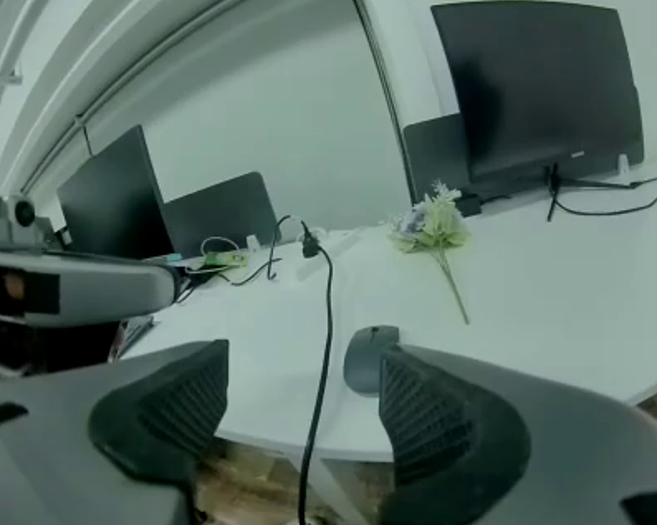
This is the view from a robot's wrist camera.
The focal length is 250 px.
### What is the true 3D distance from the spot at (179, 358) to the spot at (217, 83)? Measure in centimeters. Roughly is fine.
113

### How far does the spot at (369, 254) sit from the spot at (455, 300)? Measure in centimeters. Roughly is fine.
25

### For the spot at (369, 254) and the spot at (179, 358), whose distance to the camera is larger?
spot at (369, 254)

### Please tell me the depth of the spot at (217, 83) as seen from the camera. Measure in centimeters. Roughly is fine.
81

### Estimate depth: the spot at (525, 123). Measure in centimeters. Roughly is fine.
40

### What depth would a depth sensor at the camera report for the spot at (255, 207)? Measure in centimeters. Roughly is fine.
74

